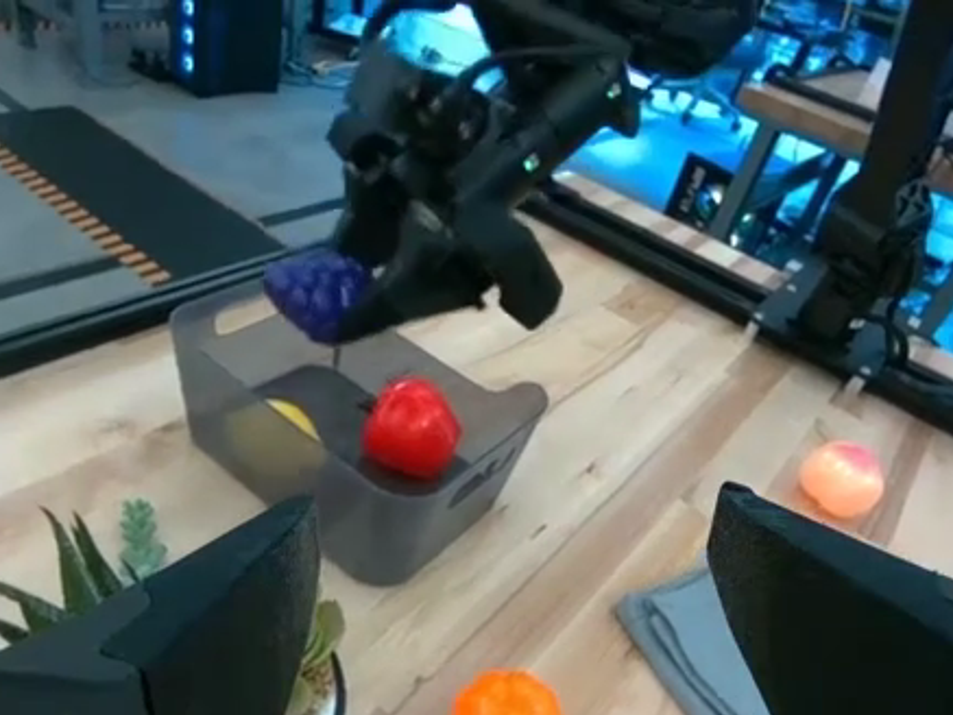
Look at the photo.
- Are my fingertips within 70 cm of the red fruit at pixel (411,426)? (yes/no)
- Yes.
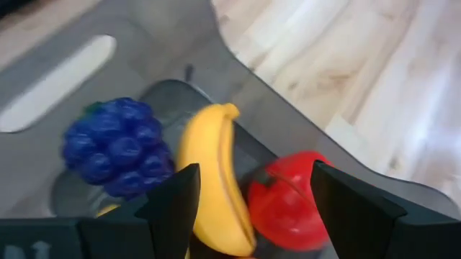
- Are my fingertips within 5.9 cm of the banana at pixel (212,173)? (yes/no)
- Yes.
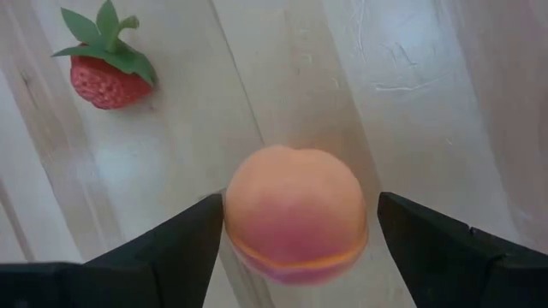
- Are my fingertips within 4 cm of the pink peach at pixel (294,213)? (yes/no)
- Yes.
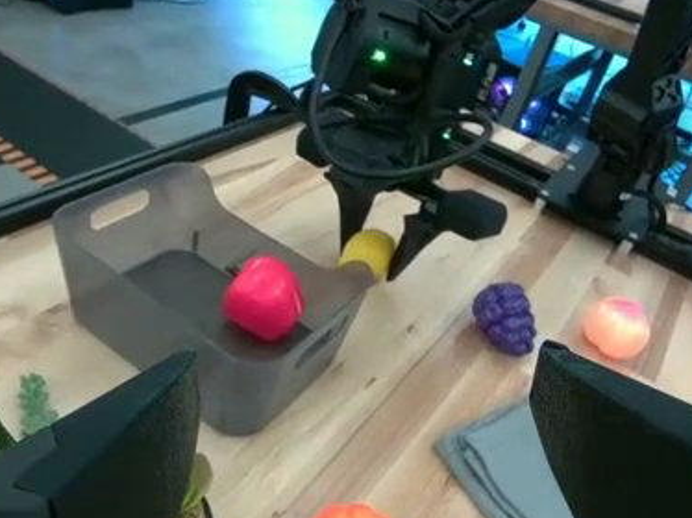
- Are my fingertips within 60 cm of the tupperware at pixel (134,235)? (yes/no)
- Yes.
